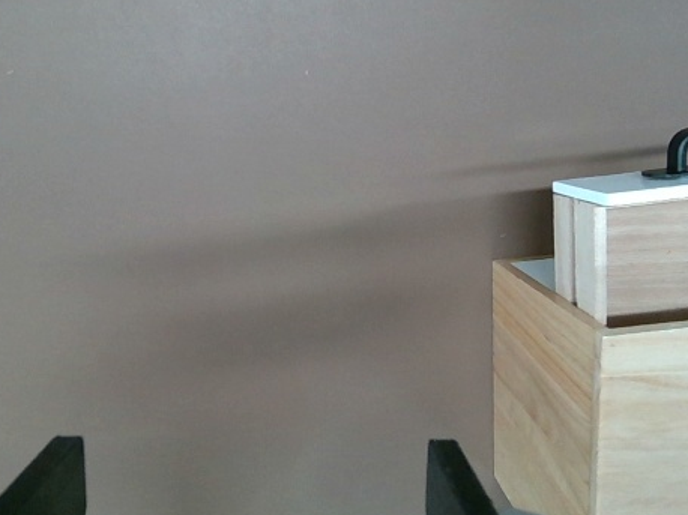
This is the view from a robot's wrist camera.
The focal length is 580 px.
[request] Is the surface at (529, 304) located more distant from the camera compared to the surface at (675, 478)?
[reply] yes
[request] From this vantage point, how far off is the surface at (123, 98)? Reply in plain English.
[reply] I'd say 0.524 metres.
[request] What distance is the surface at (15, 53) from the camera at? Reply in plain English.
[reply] It's about 0.500 metres away.
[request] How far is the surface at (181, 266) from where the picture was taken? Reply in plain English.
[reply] Estimated at 0.575 metres.
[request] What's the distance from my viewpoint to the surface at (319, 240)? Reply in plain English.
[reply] Roughly 0.587 metres.
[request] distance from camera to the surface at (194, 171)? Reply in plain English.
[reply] I'd estimate 0.551 metres.
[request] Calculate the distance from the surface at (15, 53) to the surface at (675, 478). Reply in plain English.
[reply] Looks like 0.650 metres.
